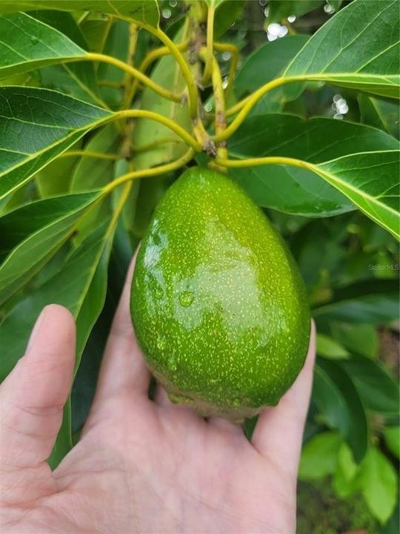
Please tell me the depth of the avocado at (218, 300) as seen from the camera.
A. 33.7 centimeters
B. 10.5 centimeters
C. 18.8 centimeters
A. 33.7 centimeters
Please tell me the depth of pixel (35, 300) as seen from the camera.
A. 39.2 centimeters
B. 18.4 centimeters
A. 39.2 centimeters
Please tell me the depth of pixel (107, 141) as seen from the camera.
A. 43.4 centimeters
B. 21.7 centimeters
A. 43.4 centimeters
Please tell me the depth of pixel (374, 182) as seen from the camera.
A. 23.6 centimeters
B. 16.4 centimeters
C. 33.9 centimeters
C. 33.9 centimeters
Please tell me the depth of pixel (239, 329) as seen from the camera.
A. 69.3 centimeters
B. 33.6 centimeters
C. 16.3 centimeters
B. 33.6 centimeters
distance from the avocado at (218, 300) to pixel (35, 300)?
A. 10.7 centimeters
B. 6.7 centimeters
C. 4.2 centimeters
A. 10.7 centimeters
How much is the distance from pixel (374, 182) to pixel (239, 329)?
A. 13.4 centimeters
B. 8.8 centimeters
B. 8.8 centimeters
